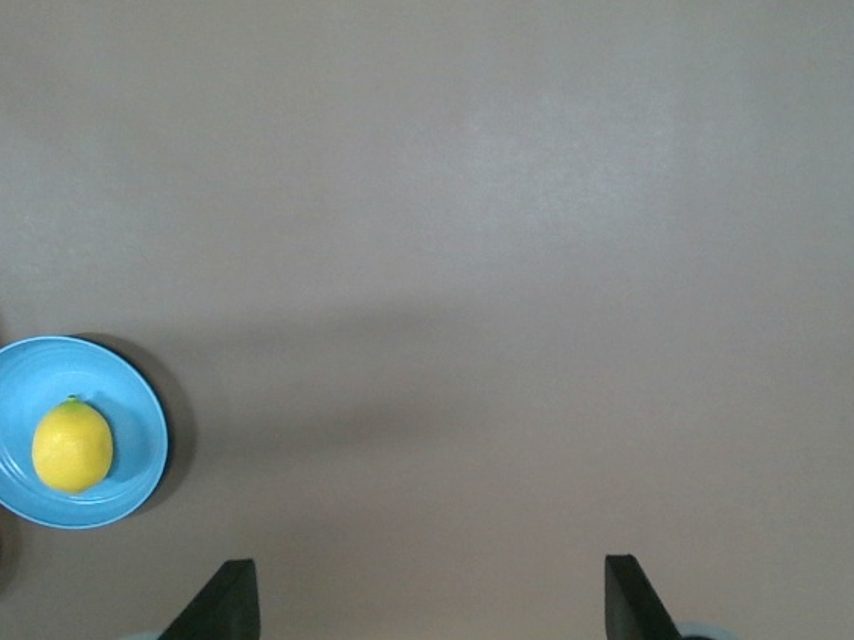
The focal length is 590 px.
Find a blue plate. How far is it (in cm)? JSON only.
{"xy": [29, 377], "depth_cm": 57.5}
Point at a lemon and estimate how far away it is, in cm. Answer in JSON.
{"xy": [73, 438], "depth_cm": 54.1}
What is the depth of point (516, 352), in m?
0.597
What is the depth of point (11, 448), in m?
0.586
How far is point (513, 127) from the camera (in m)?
0.558
